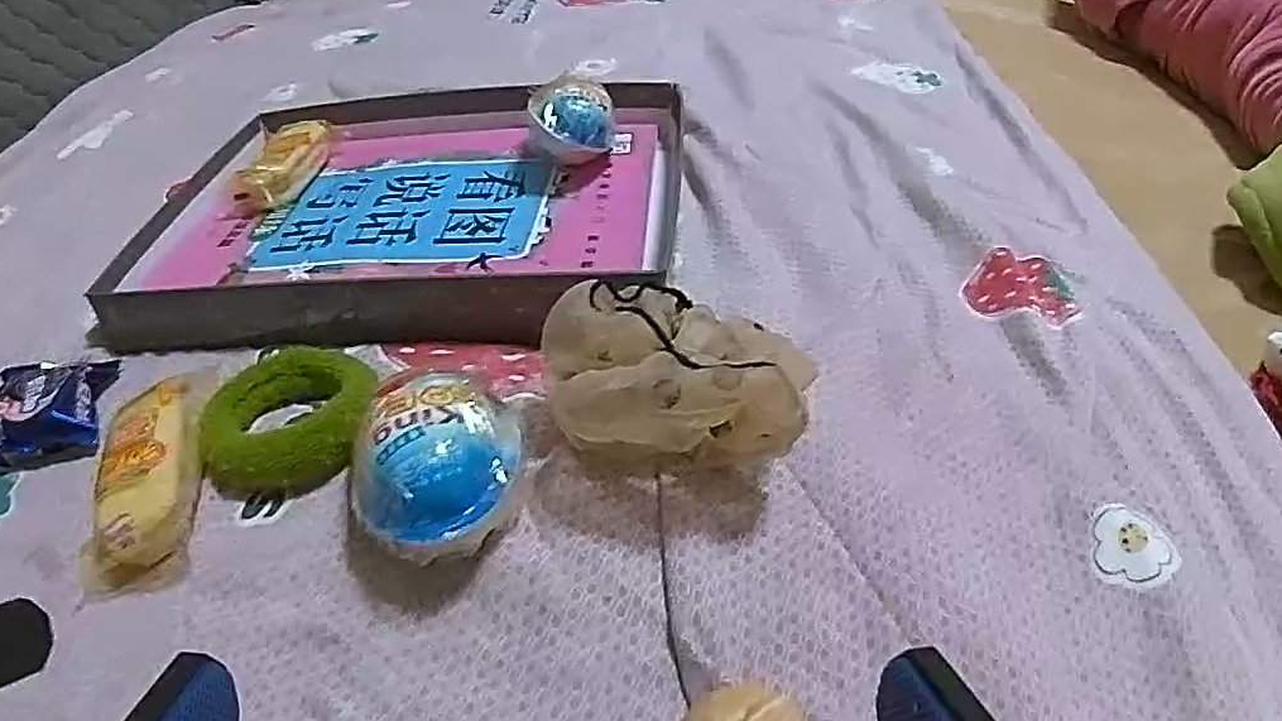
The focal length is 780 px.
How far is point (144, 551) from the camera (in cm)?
23.7
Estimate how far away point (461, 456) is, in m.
0.21
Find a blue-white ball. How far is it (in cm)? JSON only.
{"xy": [571, 116], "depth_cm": 40.3}
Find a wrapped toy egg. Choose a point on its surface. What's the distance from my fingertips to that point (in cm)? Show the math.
Where the fingertips would meet: pixel (569, 647), depth ~ 12.9 cm
Wrapped toy egg: pixel (438, 480), depth ~ 20.9 cm
Forward = object depth - fingertip depth = 20.9 - 12.9 = 8.0 cm
Right of the fingertips ~ -3.5 cm
Down from the fingertips ~ -2.4 cm
Straight-line distance = sqrt(forward**2 + right**2 + down**2) = sqrt(8.0**2 + (-3.5)**2 + (-2.4)**2) = 9.1 cm
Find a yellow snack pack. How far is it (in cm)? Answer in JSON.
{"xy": [283, 160], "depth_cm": 44.8}
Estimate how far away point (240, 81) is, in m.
0.65
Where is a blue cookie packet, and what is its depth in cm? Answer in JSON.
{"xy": [46, 411], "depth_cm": 29.3}
